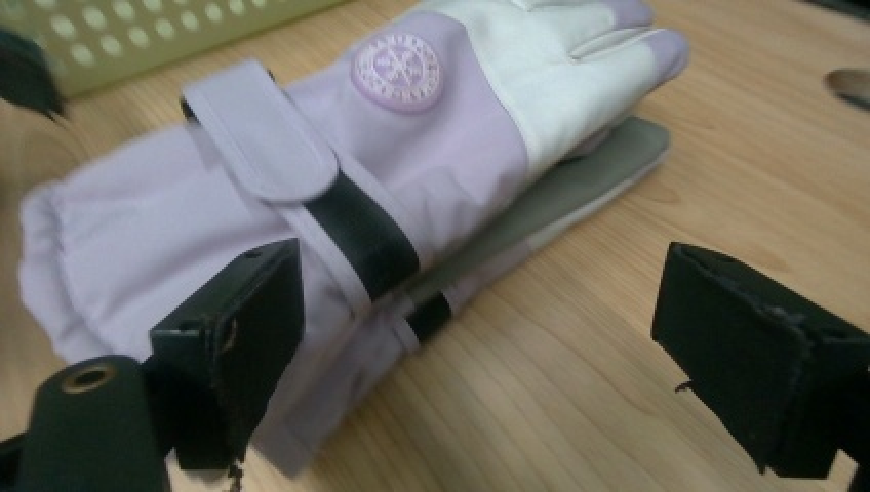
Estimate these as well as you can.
Suppose each object is pasted where the other one was. Is the round snowflake badge now to the left or right of the glove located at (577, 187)?
Right.
Could the gripper sweep through the whole left half of the photo and hit the part of the pale green perforated basket located at (107, 37)?
Yes.
Which way does the round snowflake badge slide in the picture if it's pulled toward the glove, right or left?
Right.
For someone standing in front of the camera and facing it, is the pale green perforated basket located at (107, 37) to their left or right?
Right.
